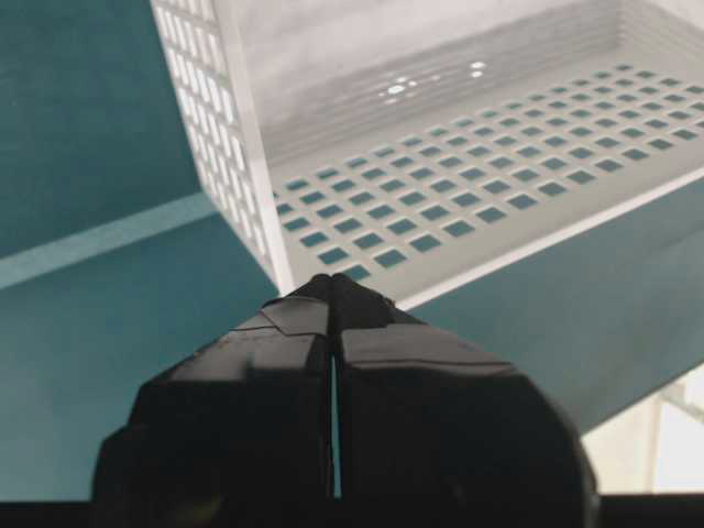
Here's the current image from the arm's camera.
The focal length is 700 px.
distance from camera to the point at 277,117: 0.32 metres
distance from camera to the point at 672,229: 0.52 metres
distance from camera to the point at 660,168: 0.30 metres
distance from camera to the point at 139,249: 0.32 metres
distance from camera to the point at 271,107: 0.32 metres
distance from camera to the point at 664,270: 0.53 metres
